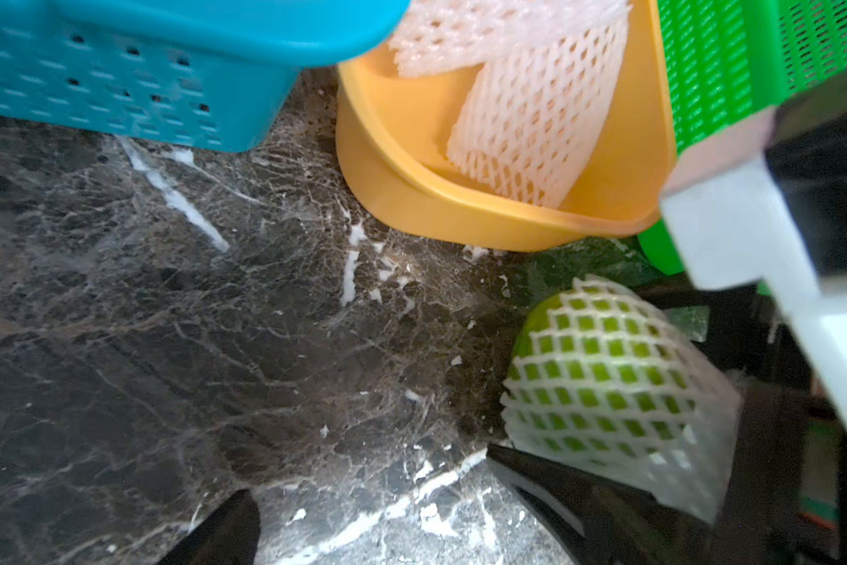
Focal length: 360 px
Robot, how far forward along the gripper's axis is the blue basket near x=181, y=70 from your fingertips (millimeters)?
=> Around 48 millimetres.
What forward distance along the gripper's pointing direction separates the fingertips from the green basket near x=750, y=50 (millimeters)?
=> Around 146 millimetres.
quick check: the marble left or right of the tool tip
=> Left.
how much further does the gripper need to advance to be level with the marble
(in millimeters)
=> Around 47 millimetres.
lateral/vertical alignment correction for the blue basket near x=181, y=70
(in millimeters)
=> Left by 62 millimetres, up by 97 millimetres.
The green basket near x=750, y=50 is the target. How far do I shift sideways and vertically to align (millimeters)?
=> Right by 164 millimetres, up by 113 millimetres.
